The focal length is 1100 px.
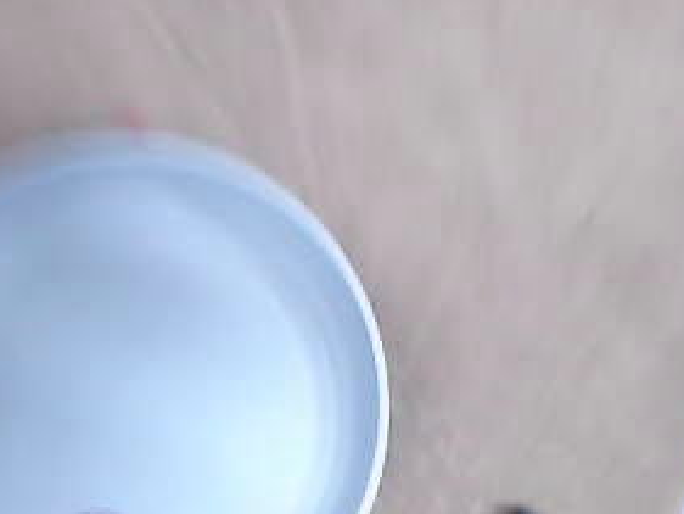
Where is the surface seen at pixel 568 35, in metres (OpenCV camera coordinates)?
(0.089, -0.087, 0.444)

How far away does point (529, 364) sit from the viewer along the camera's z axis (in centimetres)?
41.0

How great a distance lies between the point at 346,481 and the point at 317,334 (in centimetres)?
5.5

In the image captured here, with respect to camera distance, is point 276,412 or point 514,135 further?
point 514,135

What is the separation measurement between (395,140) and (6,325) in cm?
16.6

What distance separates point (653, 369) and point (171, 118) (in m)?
0.208

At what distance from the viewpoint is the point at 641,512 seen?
39.3cm

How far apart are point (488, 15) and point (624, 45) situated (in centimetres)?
5.4

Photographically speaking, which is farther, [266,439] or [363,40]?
[363,40]

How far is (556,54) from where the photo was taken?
1.452 feet

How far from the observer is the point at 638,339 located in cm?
41.0

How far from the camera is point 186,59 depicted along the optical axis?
446 mm

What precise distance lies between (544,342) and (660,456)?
58 mm

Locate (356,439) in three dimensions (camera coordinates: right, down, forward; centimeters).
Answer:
(0.5, 6.5, 39.1)

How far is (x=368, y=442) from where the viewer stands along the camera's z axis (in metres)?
0.387

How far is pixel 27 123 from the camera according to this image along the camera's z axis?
0.445 meters

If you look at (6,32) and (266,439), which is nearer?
(266,439)

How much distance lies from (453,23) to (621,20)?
6.5 centimetres

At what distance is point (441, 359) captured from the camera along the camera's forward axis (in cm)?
41.2

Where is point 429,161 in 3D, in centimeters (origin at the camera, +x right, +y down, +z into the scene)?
(3.4, -3.7, 43.3)

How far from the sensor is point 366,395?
393 millimetres
